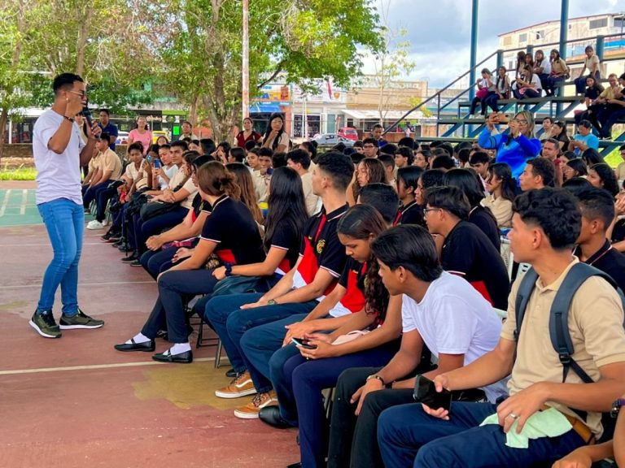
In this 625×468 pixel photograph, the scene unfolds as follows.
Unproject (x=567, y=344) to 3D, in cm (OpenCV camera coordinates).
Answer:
(90, 39, 264)

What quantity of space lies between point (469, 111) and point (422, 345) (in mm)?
17543

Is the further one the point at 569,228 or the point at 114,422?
the point at 114,422

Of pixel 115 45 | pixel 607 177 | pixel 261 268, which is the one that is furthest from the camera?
pixel 115 45

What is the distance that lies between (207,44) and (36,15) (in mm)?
6500

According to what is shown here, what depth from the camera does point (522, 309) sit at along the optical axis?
2.88 metres

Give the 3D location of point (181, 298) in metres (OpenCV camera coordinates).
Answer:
(-0.98, 0.49, 5.65)

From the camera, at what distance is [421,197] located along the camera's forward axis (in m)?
5.06

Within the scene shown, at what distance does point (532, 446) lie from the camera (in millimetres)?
2697

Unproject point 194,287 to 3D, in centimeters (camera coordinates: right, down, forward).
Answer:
(-88, 40, 559)

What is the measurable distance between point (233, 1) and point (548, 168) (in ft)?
50.0

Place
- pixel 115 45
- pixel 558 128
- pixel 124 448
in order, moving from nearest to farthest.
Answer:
pixel 124 448, pixel 558 128, pixel 115 45

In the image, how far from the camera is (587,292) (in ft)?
8.55

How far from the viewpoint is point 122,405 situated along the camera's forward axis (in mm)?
4820

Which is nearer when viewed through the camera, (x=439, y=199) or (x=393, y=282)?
(x=393, y=282)

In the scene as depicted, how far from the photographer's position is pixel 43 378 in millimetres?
5355

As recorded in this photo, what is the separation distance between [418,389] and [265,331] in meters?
1.64

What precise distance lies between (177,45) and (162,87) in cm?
621

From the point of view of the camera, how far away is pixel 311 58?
21.1 m

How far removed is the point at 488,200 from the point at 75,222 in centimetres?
403

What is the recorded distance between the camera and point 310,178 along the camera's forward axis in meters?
8.39

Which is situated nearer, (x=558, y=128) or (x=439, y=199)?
(x=439, y=199)

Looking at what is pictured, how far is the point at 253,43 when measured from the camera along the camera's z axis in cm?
2041
